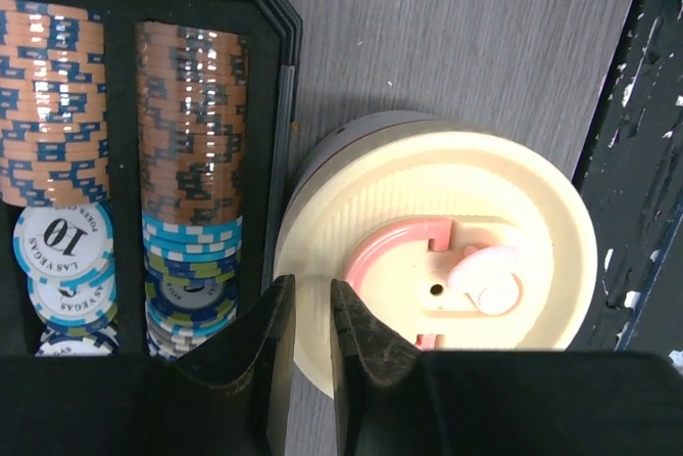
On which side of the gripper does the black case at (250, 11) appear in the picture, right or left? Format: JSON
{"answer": "left"}
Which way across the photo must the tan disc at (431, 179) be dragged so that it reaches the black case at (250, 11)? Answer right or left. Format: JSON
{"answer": "left"}
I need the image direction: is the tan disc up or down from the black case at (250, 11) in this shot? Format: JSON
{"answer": "down"}
